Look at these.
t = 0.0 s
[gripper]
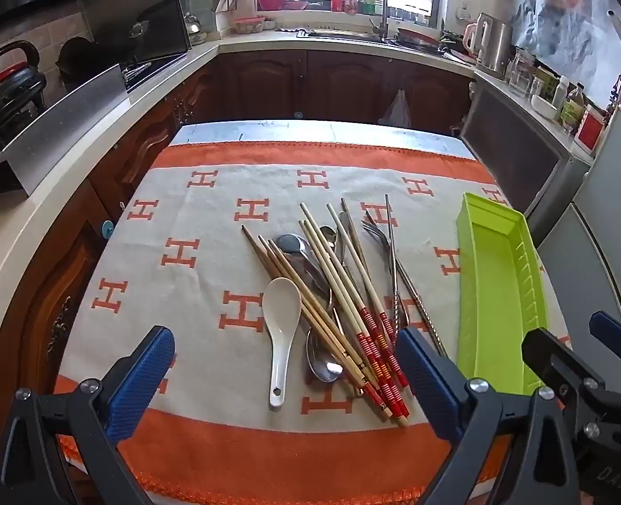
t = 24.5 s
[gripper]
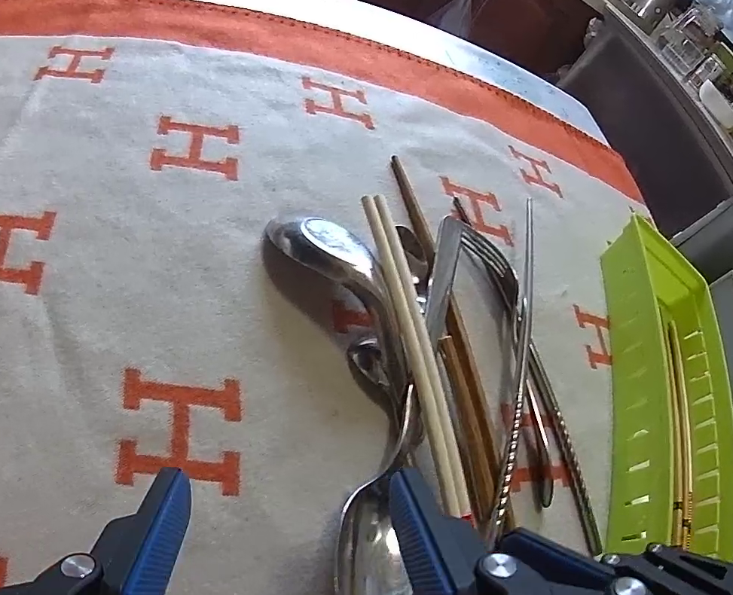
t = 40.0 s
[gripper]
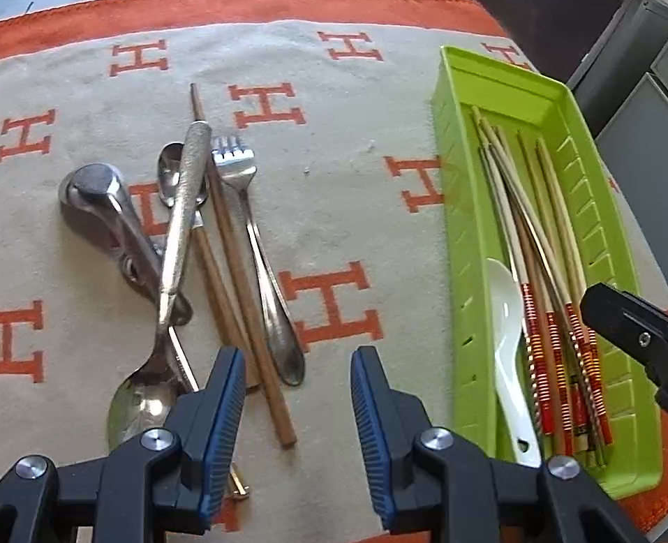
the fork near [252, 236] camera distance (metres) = 0.229
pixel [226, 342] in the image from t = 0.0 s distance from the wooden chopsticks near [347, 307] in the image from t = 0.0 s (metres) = 0.125
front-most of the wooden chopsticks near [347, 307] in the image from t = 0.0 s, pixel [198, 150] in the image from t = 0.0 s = wooden chopsticks near [347, 307] in the image from t = 0.0 s
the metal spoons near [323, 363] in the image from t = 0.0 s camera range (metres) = 0.232
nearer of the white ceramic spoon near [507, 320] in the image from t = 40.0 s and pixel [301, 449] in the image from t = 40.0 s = pixel [301, 449] in the image from t = 40.0 s
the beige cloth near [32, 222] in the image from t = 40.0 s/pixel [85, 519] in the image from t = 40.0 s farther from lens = beige cloth near [32, 222] in the image from t = 40.0 s
